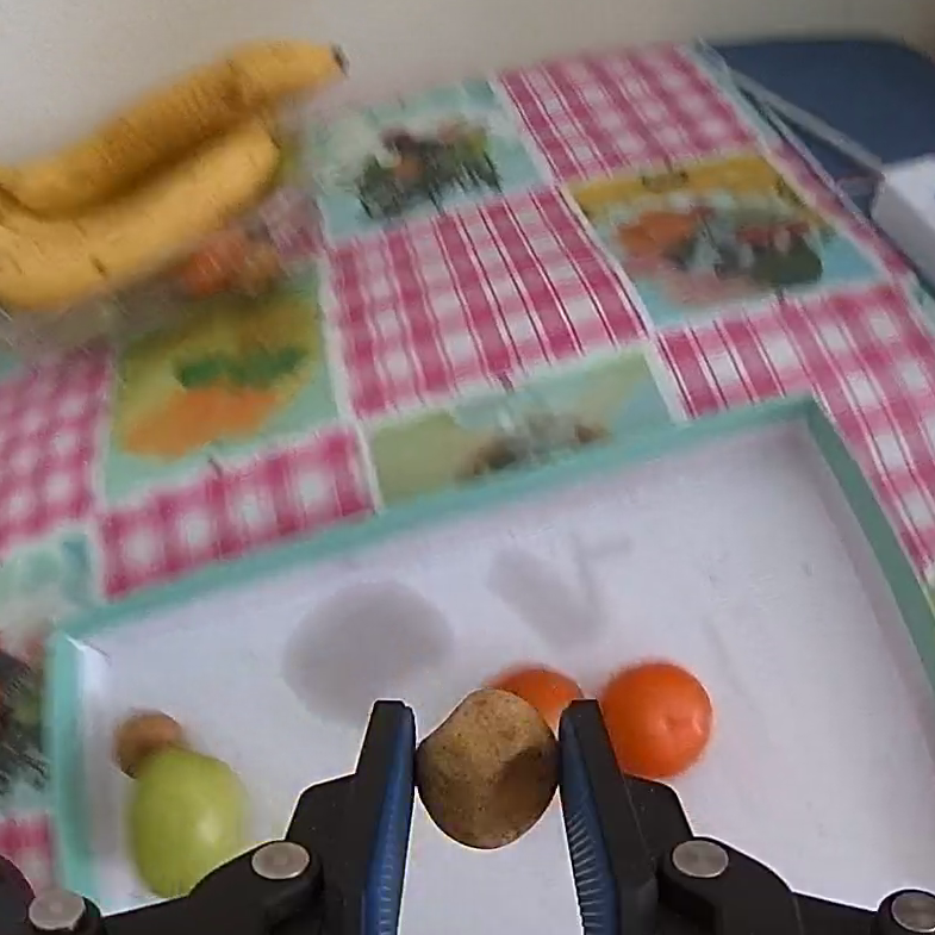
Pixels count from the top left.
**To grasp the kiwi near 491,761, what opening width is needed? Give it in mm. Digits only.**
25

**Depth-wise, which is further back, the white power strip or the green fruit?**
white power strip

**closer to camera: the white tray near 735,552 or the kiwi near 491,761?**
kiwi

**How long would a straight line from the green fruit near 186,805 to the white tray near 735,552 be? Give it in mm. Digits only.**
195

